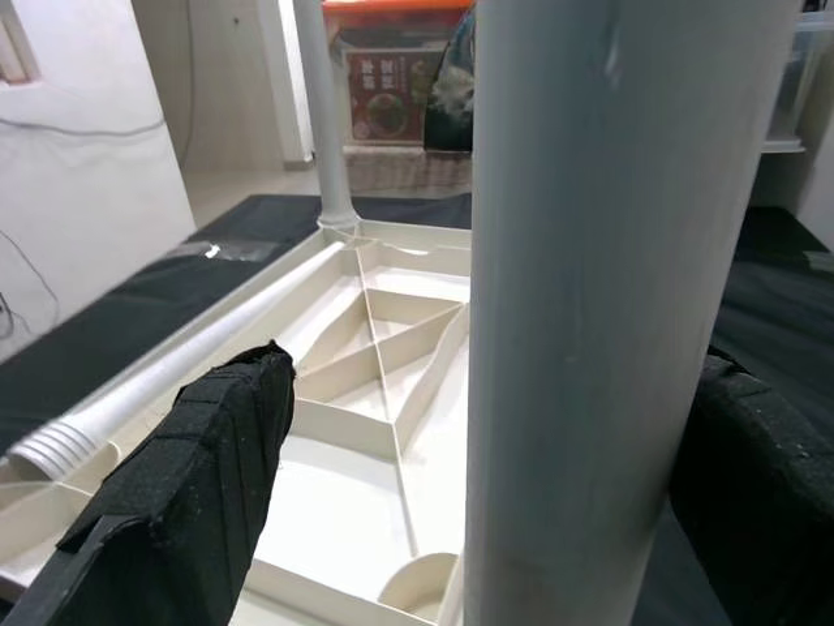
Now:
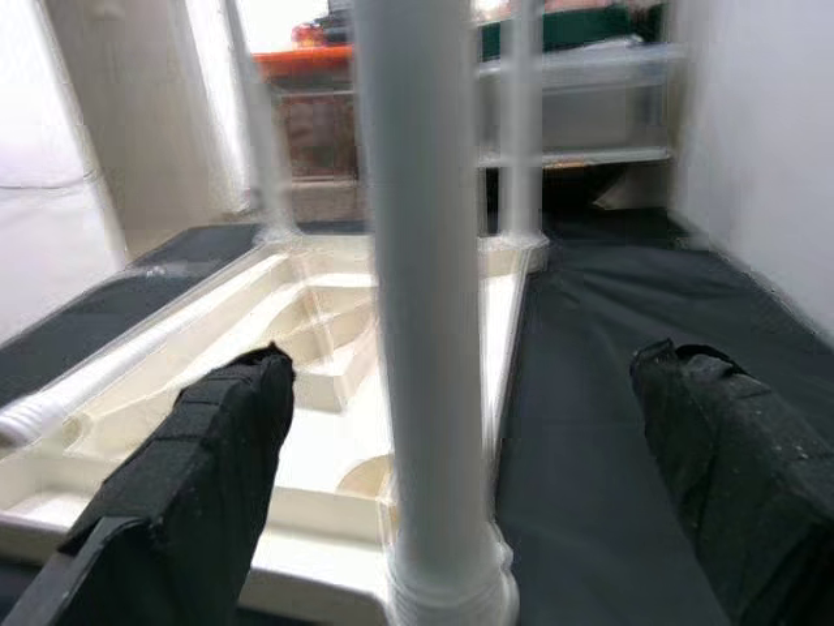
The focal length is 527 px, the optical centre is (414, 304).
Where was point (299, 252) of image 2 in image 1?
[354, 242]
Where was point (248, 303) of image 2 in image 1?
[301, 302]
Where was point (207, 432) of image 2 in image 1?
on the gripper
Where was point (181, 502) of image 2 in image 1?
on the gripper
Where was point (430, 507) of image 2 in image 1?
out of view
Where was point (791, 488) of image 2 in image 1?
on the gripper
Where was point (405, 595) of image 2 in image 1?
out of view
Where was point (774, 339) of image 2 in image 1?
out of view
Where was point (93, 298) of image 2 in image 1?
[144, 280]
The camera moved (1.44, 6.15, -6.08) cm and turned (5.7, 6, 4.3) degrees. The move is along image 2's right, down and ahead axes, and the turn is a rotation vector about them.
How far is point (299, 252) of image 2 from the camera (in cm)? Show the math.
Same point in image 1: (354, 242)
Lens distortion: small
With the camera's turn undone = (354, 242) rotated by (-5.7, -6, -4.3) degrees = (295, 301)
Disparity in y = 301 - 252 = 49 px
Pixels from centre = 301 - 304 = -3 px
Depth = (focal length * move down - pixels from centre * move ahead) / disparity = (527 * 6.15 - (-3) * (-6.08)) / 49 = (3241.05 - 18.24) / 49 = 3222.81 / 49 = 65.8 cm
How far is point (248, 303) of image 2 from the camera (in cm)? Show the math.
Same point in image 1: (301, 302)
Lens distortion: small
With the camera's turn undone = (301, 302) rotated by (-5.7, -6, -4.3) degrees = (243, 366)
Disparity in y = 366 - 303 = 63 px
Pixels from centre = 366 - 304 = 62 px
Depth = (focal length * move down - pixels from centre * move ahead) / disparity = (527 * 6.15 - 62 * (-6.08)) / 63 = (3241.05 - (-376.96)) / 63 = 3618.01 / 63 = 57.4 cm
